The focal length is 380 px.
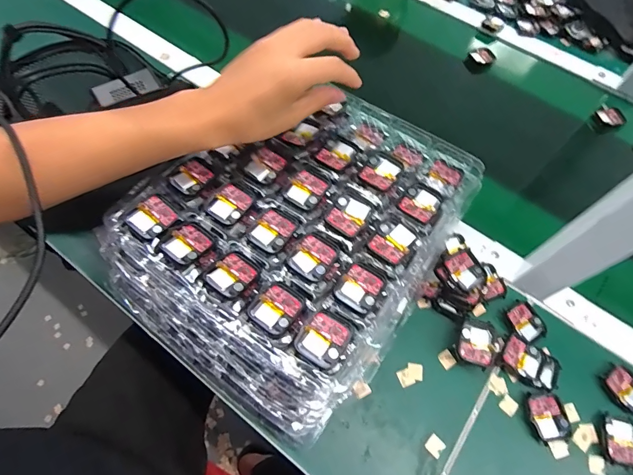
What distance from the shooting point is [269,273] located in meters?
0.334

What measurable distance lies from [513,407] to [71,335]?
1.131m

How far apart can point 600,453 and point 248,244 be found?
0.403 m

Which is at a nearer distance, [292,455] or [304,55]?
[304,55]

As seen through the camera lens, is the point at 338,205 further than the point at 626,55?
No

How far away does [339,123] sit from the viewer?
1.385ft

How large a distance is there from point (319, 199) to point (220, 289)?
12.7 cm

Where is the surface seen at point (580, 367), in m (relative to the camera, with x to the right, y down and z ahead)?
(0.289, 0.142, 0.414)

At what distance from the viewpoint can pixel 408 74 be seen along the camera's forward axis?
2.382 ft

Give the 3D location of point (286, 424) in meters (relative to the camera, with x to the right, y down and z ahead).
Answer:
(-0.027, 0.168, 0.340)

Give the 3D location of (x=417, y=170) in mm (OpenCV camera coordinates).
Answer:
(110, -74, 414)

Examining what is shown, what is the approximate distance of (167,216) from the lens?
0.356m

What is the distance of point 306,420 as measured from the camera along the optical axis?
33.4 centimetres

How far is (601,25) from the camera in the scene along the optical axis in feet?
2.227

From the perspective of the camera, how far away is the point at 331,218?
0.358 m

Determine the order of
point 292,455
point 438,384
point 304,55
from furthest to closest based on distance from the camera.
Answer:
1. point 438,384
2. point 292,455
3. point 304,55

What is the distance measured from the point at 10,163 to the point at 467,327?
0.446 metres

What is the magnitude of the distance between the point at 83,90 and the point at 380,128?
36.1 cm

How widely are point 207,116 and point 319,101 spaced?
0.341 feet

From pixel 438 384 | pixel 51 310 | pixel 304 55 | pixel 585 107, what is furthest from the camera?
pixel 51 310

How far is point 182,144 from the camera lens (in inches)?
13.29

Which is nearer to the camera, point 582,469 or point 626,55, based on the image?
point 582,469

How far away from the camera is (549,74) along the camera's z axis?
2.170 feet
